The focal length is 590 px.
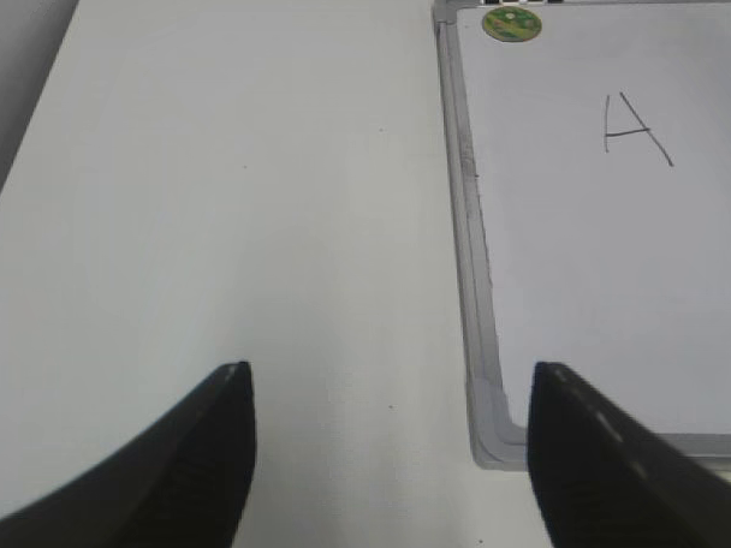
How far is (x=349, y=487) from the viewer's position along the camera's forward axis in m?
0.347

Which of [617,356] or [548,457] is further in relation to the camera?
[617,356]

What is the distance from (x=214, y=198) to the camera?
47.5 centimetres

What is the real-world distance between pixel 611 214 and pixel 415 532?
26.9 cm

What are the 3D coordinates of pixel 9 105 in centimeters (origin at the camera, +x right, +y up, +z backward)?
(-34.5, 16.4, -57.4)

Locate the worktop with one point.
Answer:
(225, 196)

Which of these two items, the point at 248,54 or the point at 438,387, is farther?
the point at 248,54

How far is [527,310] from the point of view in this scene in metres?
0.403

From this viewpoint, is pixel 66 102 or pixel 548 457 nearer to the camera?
pixel 548 457

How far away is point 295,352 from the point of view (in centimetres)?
39.6

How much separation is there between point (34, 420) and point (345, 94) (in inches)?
14.10

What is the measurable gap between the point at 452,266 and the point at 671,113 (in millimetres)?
248

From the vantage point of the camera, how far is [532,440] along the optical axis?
119 mm

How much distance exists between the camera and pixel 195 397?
0.340ft

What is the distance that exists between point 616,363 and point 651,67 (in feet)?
1.012

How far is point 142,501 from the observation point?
2.93 inches

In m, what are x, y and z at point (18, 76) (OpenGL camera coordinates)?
(-0.344, 0.197, -0.587)

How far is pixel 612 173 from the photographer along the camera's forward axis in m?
0.468
